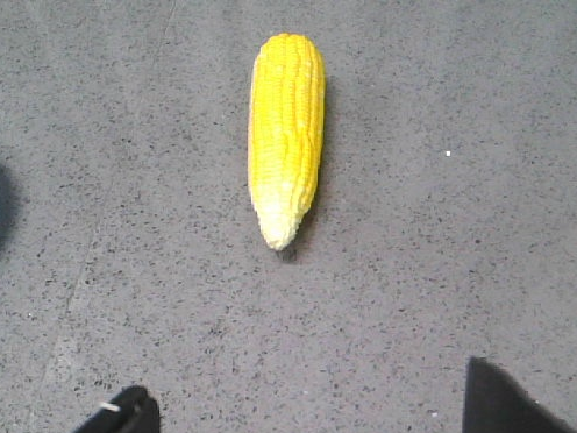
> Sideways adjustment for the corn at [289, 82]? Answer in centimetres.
1.5 cm to the left
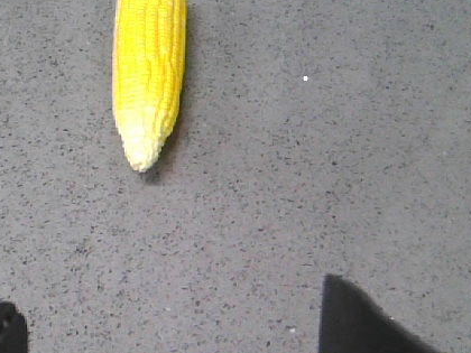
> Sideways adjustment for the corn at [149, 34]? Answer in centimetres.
1.6 cm to the left
